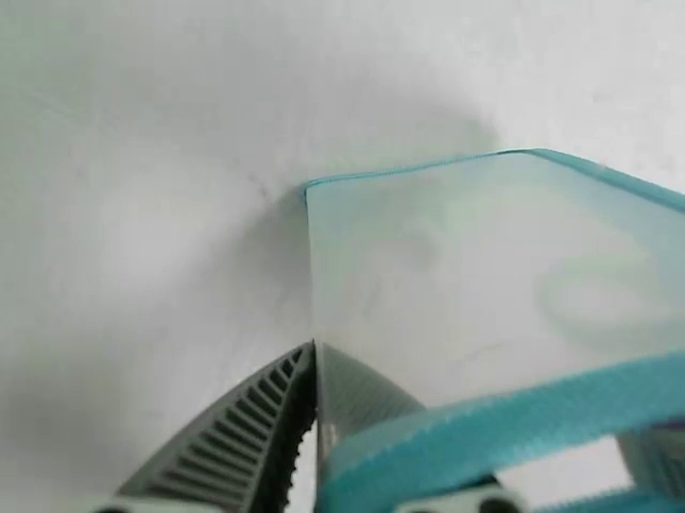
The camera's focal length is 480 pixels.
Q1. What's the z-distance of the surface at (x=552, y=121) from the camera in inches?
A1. 11 inches

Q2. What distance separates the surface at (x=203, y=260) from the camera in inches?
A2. 11 inches

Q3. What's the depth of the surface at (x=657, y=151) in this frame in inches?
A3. 11 inches

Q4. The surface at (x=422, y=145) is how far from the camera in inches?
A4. 11 inches

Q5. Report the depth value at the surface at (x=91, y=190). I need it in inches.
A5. 11 inches

